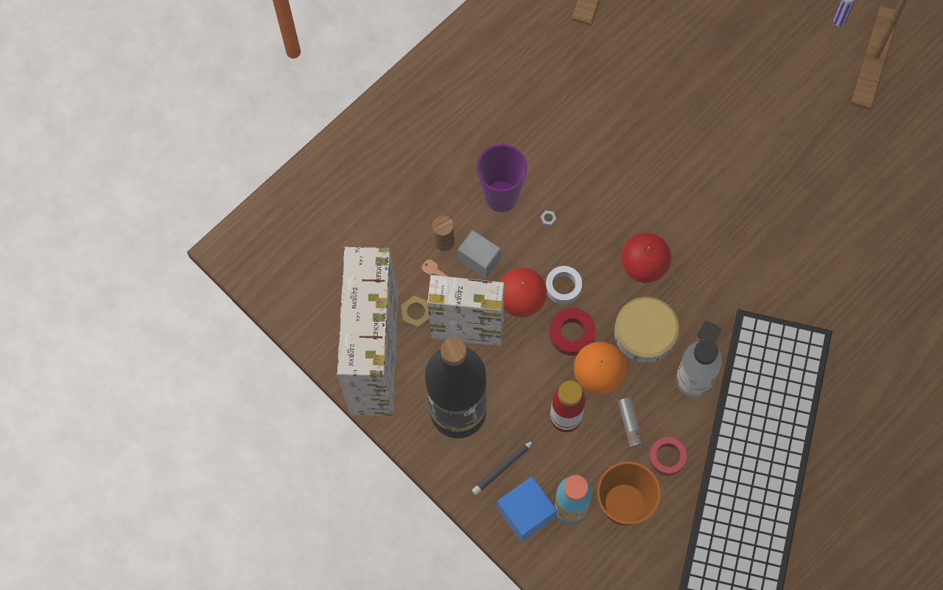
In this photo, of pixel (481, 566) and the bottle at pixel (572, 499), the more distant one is pixel (481, 566).
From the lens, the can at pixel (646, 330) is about 234cm away.
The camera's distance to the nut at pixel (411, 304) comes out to 237cm.
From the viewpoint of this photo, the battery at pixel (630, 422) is 231cm away.
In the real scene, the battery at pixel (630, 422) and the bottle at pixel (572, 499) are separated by 19cm, point to point.
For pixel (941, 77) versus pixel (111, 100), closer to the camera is pixel (941, 77).
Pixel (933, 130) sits 246cm from the camera.
